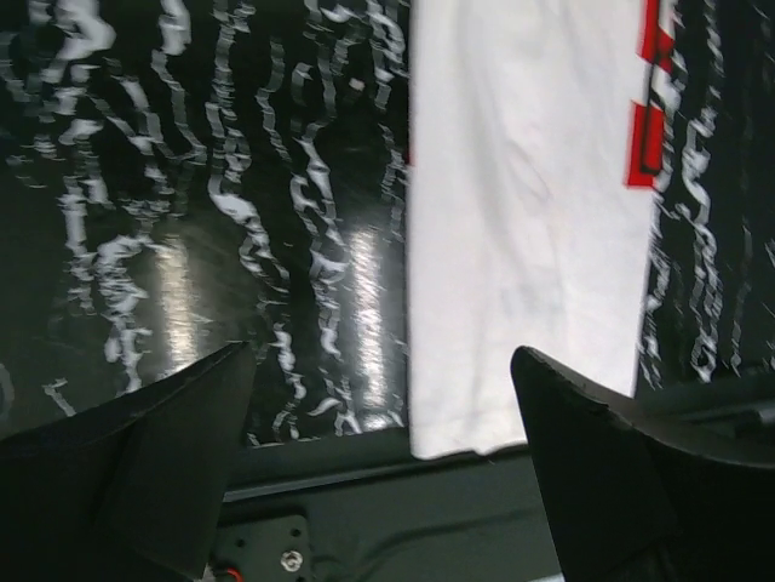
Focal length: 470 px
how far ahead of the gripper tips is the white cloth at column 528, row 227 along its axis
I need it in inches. Approximately 7.8 in
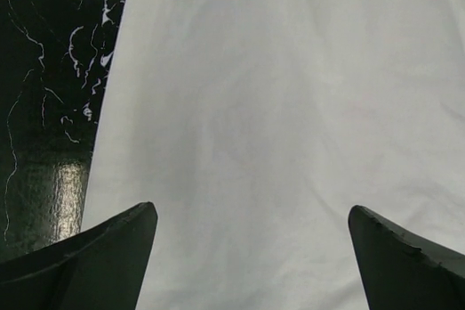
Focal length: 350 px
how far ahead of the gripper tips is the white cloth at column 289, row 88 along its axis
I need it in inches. Approximately 7.5 in
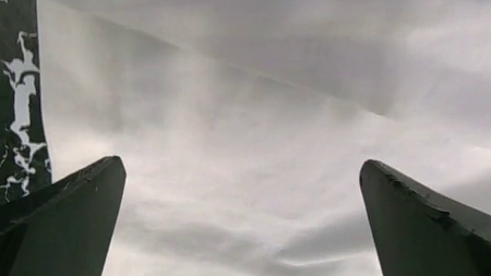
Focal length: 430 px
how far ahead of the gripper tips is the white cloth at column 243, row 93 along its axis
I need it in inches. Approximately 1.1 in
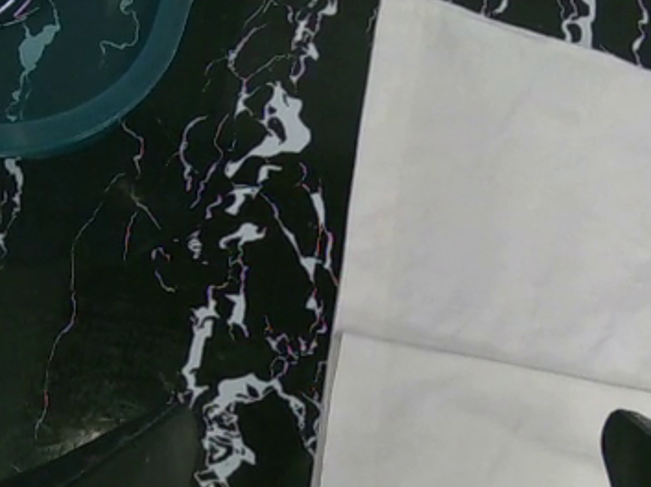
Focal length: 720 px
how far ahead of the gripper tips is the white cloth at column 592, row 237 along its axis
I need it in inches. Approximately 8.7 in
